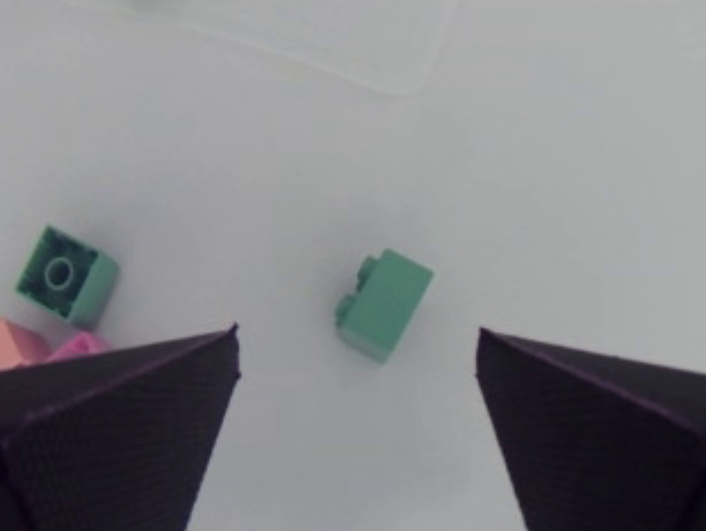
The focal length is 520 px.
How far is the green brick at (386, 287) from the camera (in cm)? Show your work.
True span ≈ 3.4 cm
Edge pixels: (355, 346), (404, 256)
Span in the image = √((404 − 355)² + (346 − 256)²) = 102 px
Depth = focal length × true span ÷ span in the image = 520 × 3.4 ÷ 102 = 17.3 cm
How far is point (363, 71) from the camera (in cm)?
24.4
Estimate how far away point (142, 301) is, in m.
0.195
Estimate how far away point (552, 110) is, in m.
0.243
